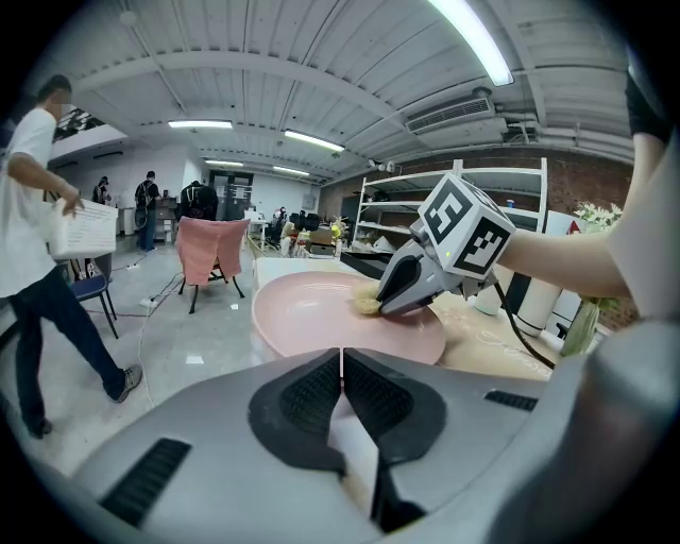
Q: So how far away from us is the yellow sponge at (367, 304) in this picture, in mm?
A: Around 242 millimetres.
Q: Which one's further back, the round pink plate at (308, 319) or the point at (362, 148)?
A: The more distant is the point at (362, 148).
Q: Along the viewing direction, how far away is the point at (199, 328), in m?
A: The camera is 1.030 metres from the point at (199, 328).
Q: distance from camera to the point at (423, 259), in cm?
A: Maybe 19.5 centimetres.
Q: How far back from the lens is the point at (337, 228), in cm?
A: The point at (337, 228) sits about 127.3 centimetres away.
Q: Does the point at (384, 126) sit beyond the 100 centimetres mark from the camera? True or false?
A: True.
